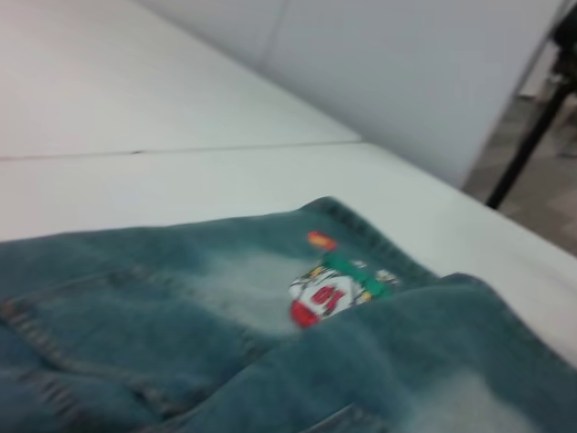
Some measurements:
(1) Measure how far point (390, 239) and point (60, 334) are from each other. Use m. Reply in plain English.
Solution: I'd say 0.403 m.
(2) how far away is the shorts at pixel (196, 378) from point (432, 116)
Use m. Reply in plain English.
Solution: Around 0.731 m.
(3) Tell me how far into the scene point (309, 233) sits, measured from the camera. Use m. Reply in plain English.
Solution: Point (309, 233) sits about 0.597 m away.
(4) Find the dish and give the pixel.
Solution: No dish in view, so I can't say.
